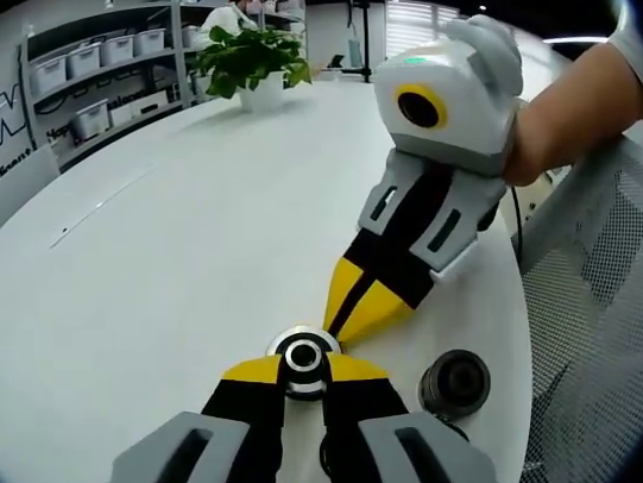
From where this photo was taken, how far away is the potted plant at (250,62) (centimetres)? The potted plant at (250,62) appears at a camera distance of 55.8 centimetres.
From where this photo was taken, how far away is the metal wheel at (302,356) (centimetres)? The metal wheel at (302,356) appears at a camera distance of 12.7 centimetres.
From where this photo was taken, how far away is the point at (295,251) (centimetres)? The point at (295,251) appears at a camera distance of 21.6 centimetres.
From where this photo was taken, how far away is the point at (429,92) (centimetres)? The point at (429,92) appears at a camera distance of 9.2 centimetres.
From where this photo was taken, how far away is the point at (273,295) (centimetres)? The point at (273,295) appears at a camera distance of 18.0 centimetres.
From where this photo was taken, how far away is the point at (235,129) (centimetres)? The point at (235,129) appears at a camera distance of 55.0 centimetres.
